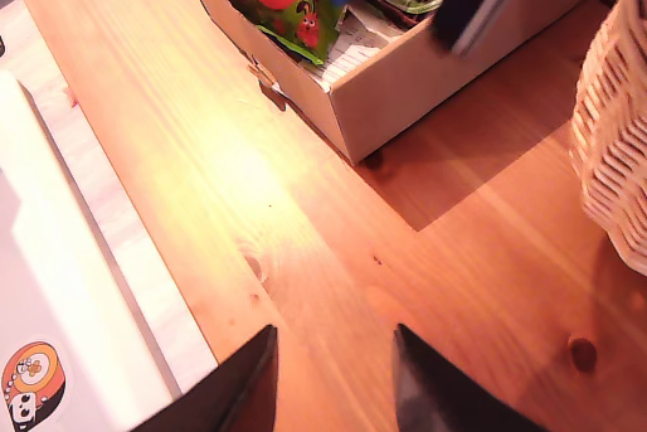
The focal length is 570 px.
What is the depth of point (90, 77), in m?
0.455
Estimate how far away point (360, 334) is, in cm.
30.1
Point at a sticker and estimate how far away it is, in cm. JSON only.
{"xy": [33, 378], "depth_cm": 32.6}
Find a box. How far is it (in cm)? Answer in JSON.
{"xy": [383, 95], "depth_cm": 31.9}
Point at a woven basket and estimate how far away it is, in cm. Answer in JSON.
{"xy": [646, 120], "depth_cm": 19.6}
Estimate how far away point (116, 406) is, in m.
0.307
